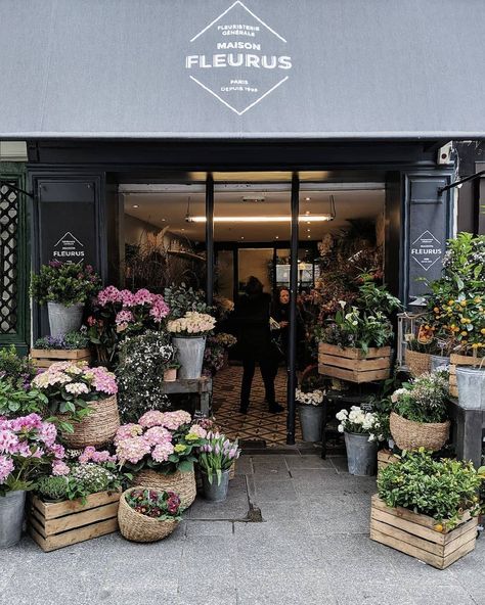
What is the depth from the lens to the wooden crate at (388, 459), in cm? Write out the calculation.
Opposite edges: (377, 457), (399, 457)
True span across the line of sight ≈ 20.6 cm
Span in pixels = 399 - 377 = 22 px
Focal length ≈ 540 px
Distance = focal length × true span / span in pixels = 540 × 20.6 / 22 = 505.6 cm
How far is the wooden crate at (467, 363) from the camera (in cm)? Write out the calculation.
Opposite edges: (457, 353), (457, 398)
True span across the line of sight ≈ 36.3 cm
Span in pixels = 398 - 353 = 45 px
Distance = focal length × true span / span in pixels = 540 × 36.3 / 45 = 435.6 cm
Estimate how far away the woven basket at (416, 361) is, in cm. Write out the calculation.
Opposite edges: (414, 350), (414, 377)
True span across the line of sight ≈ 25.1 cm
Span in pixels = 377 - 350 = 27 px
Distance = focal length × true span / span in pixels = 540 × 25.1 / 27 = 502.0 cm
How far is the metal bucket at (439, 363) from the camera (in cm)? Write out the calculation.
Opposite edges: (430, 363), (449, 363)
True span across the line of sight ≈ 16.8 cm
Span in pixels = 449 - 430 = 19 px
Distance = focal length × true span / span in pixels = 540 × 16.8 / 19 = 477.5 cm
